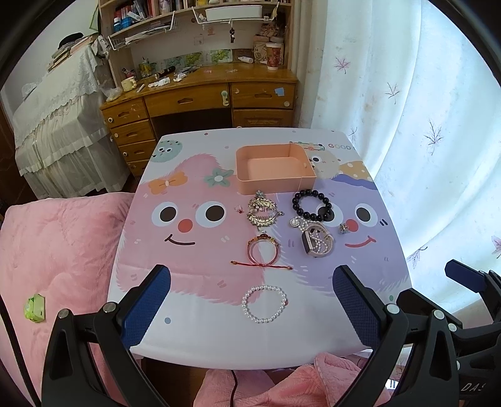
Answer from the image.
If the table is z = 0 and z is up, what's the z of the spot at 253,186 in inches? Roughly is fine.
Roughly 1 inch
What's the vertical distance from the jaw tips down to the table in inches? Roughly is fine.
Roughly 9 inches
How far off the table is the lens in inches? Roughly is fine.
Roughly 14 inches
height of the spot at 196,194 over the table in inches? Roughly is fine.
Roughly 0 inches
